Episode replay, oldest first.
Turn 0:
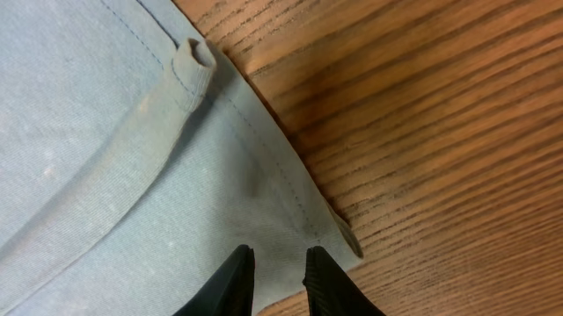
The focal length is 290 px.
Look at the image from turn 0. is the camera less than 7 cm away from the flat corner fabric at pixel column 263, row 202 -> nope
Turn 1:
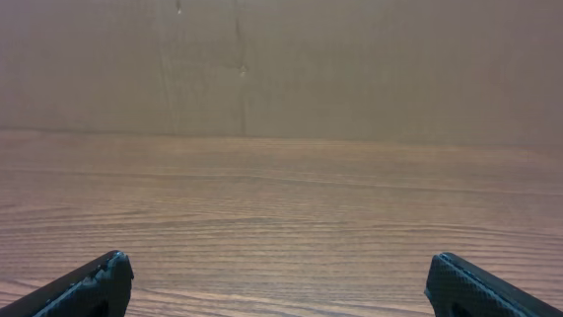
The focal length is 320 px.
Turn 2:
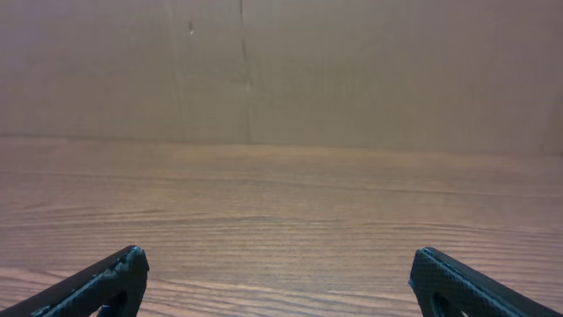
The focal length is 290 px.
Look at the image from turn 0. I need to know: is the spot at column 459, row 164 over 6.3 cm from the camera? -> yep
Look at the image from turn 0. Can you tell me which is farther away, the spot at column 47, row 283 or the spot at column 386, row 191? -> the spot at column 47, row 283
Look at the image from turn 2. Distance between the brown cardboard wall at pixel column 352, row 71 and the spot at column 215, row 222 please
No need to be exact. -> roughly 38 cm
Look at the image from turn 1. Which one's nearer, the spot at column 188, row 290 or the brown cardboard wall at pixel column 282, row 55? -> the spot at column 188, row 290
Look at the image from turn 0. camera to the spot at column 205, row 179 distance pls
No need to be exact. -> roughly 12 cm
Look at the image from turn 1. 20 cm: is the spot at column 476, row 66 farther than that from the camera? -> yep
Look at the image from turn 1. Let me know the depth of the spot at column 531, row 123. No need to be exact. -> roughly 59 cm
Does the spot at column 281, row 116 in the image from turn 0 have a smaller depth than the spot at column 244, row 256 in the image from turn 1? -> yep
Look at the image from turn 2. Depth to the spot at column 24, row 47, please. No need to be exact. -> roughly 59 cm
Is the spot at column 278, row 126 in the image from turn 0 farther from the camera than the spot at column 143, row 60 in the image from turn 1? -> nope
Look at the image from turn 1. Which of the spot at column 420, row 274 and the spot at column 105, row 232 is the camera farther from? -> the spot at column 105, row 232
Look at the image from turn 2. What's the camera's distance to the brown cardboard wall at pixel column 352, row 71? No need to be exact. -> roughly 56 cm
